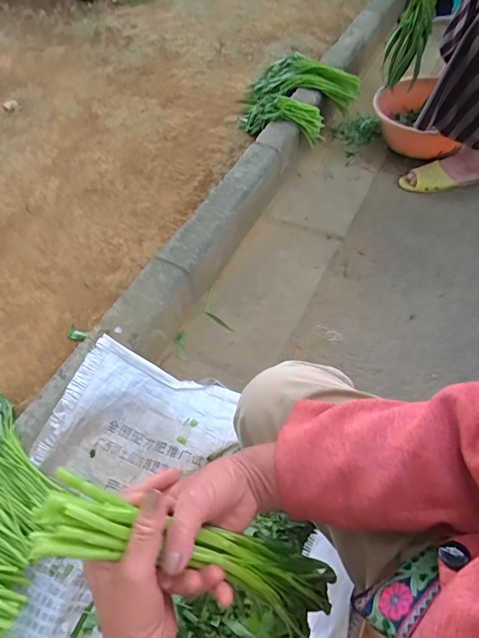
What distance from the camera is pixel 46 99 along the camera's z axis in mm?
1612

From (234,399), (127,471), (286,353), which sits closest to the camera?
(127,471)

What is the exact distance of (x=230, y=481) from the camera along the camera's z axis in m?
0.365

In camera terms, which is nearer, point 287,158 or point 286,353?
point 286,353

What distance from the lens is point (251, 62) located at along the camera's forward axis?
158.6 centimetres

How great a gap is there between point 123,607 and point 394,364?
82.3 cm

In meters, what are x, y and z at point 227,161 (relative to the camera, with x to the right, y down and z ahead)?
(-0.037, -0.483, 1.323)

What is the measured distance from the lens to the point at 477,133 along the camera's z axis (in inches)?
43.82

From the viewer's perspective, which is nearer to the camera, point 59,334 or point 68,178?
point 59,334

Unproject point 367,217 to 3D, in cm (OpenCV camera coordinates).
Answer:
(36.5, -29.0, 123.0)

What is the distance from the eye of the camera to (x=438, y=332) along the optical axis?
40.12 inches

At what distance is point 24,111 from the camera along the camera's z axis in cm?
157.5

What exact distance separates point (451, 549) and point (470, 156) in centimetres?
114.5

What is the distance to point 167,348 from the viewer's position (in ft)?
3.468

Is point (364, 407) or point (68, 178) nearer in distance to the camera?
point (364, 407)

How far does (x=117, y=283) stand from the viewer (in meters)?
1.092

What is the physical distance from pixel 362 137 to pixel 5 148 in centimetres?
119.7

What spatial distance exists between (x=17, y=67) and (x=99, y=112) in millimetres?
569

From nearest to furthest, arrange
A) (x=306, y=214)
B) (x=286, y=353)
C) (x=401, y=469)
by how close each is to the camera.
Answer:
(x=401, y=469) < (x=286, y=353) < (x=306, y=214)

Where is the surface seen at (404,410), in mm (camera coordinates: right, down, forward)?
(146, 81, 381)

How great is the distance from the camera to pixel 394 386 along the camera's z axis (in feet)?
3.159

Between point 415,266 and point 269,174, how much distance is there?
47.5cm

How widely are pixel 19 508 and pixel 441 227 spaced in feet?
3.870
